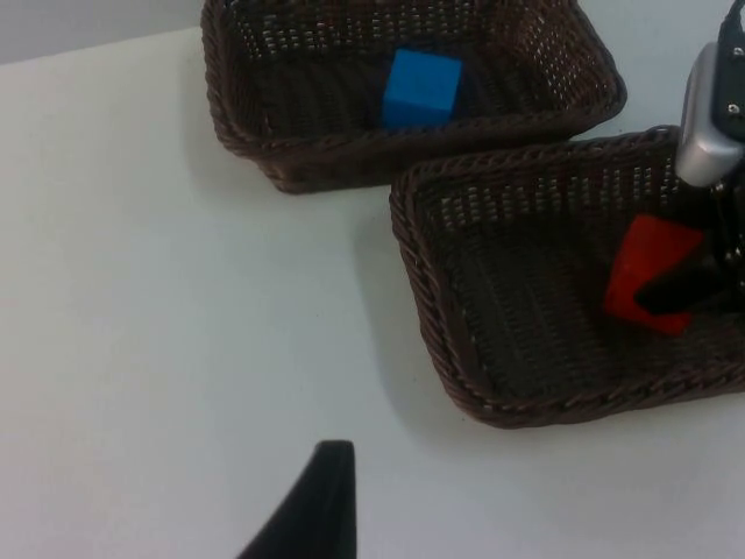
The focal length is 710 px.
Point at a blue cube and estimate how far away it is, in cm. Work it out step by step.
Position in the image: (423, 82)
Opposite edges: (387, 86), (454, 99)
Size in the image = sqrt((454 - 387)^2 + (99 - 86)^2) = 68 px
Real size: about 4.8 cm
Depth = focal length * real size / size in the image = 710 * 4.8 / 68 = 50.1 cm
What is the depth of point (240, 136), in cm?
46.6
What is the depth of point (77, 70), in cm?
60.4
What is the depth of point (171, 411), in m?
0.43
